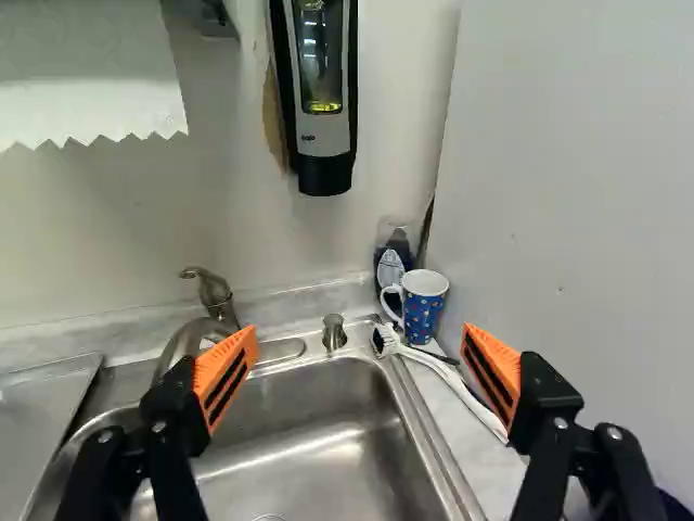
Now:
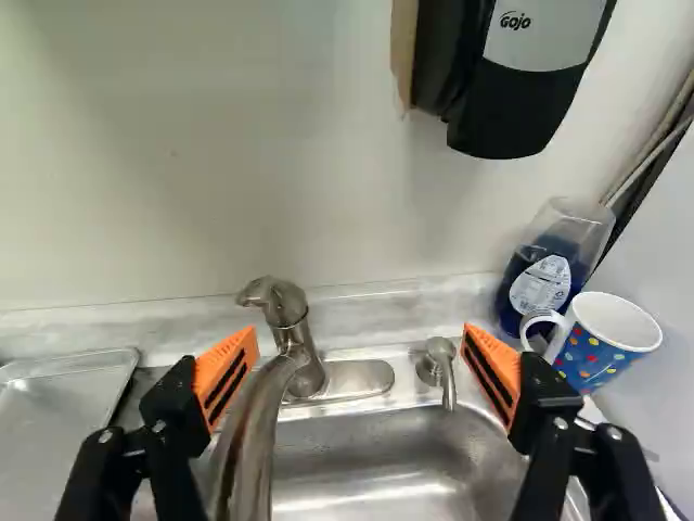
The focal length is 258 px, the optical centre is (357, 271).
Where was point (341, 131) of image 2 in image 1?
[246, 185]
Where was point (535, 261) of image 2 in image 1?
[382, 254]
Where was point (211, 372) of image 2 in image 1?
on the gripper
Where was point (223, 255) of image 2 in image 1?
[172, 270]
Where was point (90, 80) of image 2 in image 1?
[84, 163]
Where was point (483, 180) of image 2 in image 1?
[343, 208]
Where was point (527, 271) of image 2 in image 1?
[380, 262]
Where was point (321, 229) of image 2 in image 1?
[242, 246]
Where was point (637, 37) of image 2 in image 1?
[404, 127]
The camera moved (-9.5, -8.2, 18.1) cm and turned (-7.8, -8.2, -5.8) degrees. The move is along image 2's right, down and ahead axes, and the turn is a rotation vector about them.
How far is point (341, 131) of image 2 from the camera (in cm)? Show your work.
Same point in image 1: (246, 185)
Lens distortion: small
Corrected for the turn = (246, 185) rotated by (7.8, 8.2, 5.8) degrees = (293, 140)
Shift in x = 293 - 341 = -48 px
Pixels from centre = 293 - 357 = -64 px
Depth = (focal length * move right - pixels from centre * move ahead) / shift = (258 * (-9.5) - (-64) * 18.1) / (-48) = (-2451 - (-1158.4)) / (-48) = -1292.6 / (-48) = 26.9 cm
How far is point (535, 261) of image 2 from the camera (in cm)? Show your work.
Same point in image 1: (382, 254)
Lens distortion: small
Corrected for the turn = (382, 254) rotated by (7.8, 8.2, 5.8) degrees = (424, 222)
Shift in x = 424 - 535 = -111 px
Pixels from centre = 424 - 357 = 67 px
Depth = (focal length * move right - pixels from centre * move ahead) / shift = (258 * (-9.5) - 67 * 18.1) / (-111) = (-2451 - 1212.7) / (-111) = -3663.7 / (-111) = 33.0 cm
